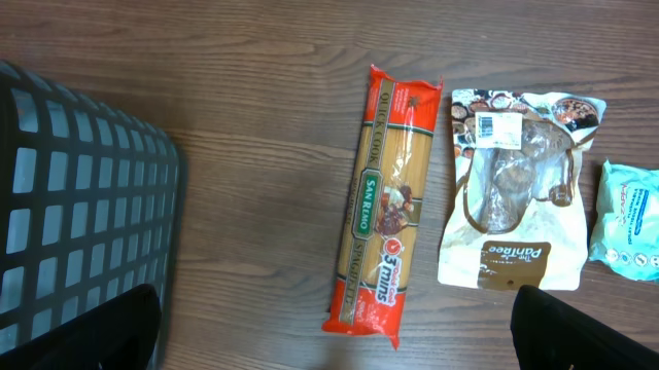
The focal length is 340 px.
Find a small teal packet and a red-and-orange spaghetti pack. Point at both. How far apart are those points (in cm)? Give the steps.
Small teal packet: at (625, 232), depth ≈ 35.5 cm
Red-and-orange spaghetti pack: at (385, 201), depth ≈ 36.8 cm
Offset across the image ≈ 25.8 cm
Depth offset = 36.8 − 35.5 = 1.3 cm
Total distance = √(offset across the image² + depth offset²) = √(25.8² + 1.3²) = 25.8 cm
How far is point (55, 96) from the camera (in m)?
0.220
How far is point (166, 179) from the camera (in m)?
0.359
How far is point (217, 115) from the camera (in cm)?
42.6
